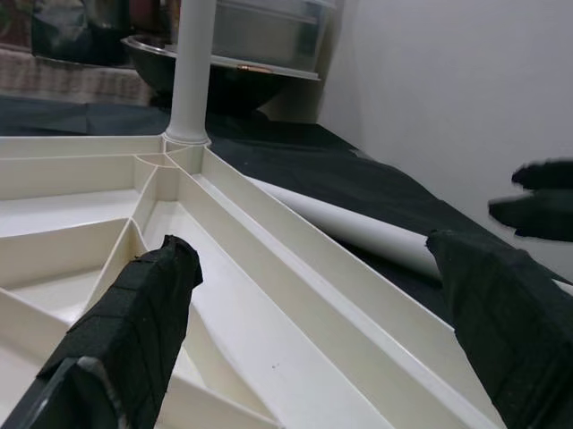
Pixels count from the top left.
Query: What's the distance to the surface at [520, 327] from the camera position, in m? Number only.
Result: 0.067
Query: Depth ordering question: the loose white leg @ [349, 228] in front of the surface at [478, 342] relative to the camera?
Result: no
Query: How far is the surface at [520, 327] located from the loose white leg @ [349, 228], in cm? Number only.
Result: 28.5
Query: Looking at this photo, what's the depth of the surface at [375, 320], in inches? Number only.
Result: 10.0
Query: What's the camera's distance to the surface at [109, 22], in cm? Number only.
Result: 92.1
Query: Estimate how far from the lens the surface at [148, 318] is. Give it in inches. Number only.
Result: 2.8
